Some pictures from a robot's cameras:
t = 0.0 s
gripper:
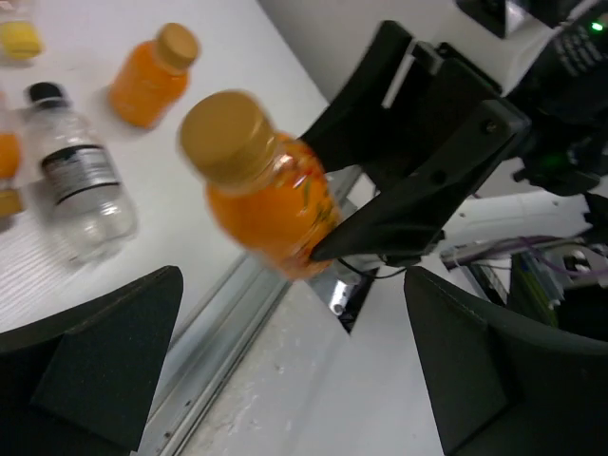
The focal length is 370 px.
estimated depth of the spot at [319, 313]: 53 centimeters.
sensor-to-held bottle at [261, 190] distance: 18 centimeters.
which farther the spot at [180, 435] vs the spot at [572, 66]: The spot at [180, 435].
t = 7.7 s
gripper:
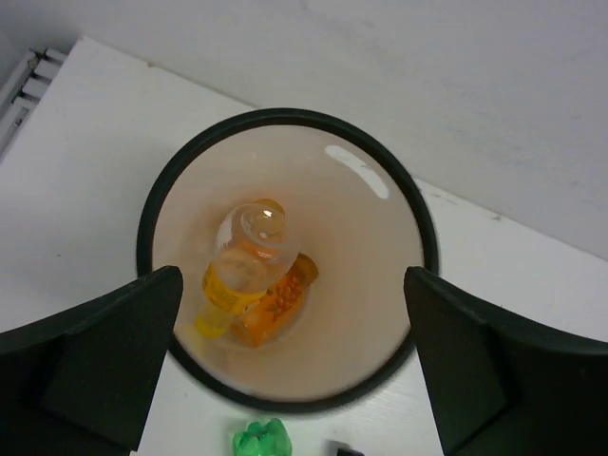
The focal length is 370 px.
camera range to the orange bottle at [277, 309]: 30 centimeters.
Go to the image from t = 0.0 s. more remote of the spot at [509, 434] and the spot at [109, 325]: The spot at [109, 325].
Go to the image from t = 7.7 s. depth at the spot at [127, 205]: 44 centimeters.
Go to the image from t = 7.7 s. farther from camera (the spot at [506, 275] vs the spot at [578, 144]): The spot at [506, 275].
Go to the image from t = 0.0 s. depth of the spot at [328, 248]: 21 centimeters.
